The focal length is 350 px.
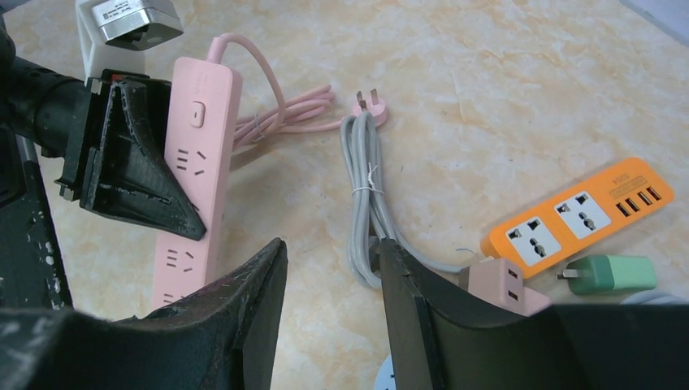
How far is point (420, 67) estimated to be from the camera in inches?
16.25

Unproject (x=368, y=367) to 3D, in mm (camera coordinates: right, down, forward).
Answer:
(20, 146, 300)

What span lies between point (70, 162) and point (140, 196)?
0.049m

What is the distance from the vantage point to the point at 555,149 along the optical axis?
13.94 inches

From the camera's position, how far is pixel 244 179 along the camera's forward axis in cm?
38.4

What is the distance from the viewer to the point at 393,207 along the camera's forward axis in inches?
13.83

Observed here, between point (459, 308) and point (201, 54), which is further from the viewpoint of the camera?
point (201, 54)

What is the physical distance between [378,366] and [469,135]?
24.5 centimetres

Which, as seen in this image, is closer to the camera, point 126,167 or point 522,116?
point 126,167

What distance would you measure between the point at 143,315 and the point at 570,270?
0.390m

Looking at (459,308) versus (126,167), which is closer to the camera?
(459,308)

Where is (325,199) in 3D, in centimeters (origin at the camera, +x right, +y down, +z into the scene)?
(-2.0, 0.2, 36.4)

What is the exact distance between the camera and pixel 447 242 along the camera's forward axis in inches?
13.07

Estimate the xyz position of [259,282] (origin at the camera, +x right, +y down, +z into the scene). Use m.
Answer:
(-0.024, 0.024, 0.099)

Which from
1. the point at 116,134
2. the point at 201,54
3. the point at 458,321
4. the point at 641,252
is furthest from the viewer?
the point at 201,54

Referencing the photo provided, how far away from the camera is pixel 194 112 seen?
25.2 centimetres

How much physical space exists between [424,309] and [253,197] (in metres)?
0.319

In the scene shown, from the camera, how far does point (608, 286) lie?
0.265m

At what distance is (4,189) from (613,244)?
649 millimetres

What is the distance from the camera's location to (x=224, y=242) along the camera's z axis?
359 mm

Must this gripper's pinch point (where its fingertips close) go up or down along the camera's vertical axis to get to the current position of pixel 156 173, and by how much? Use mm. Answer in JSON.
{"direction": "up", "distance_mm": 38}

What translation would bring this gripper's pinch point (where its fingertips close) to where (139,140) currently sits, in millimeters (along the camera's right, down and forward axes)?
(-139, -60, 94)

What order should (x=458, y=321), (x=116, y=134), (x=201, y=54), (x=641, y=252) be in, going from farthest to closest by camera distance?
(x=201, y=54) → (x=641, y=252) → (x=116, y=134) → (x=458, y=321)

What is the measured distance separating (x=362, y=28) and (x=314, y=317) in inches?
13.84

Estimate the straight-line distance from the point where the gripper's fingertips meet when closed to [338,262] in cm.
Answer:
19.3

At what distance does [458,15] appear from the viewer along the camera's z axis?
43.5 centimetres

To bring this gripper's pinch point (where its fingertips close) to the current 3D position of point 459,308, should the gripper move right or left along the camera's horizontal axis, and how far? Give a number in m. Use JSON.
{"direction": "right", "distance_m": 0.029}
